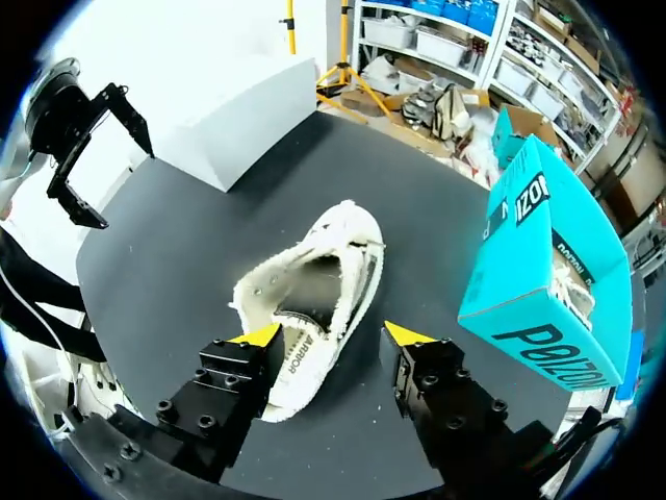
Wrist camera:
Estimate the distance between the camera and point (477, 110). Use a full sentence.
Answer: The picture puts point (477, 110) at a depth of 49.5 inches.
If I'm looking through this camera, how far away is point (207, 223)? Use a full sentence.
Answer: Seen from the camera, point (207, 223) lies at a depth of 12.1 inches.
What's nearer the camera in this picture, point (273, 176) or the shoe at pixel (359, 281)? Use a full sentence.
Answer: Comparing point (273, 176) and the shoe at pixel (359, 281), the smaller distance from the camera belongs to the shoe at pixel (359, 281).
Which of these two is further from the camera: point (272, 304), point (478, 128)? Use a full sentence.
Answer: Out of point (272, 304) and point (478, 128), the one further from the camera is point (478, 128).
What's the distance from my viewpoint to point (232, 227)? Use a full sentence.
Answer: Measured from the camera, point (232, 227) is 11.9 inches away.
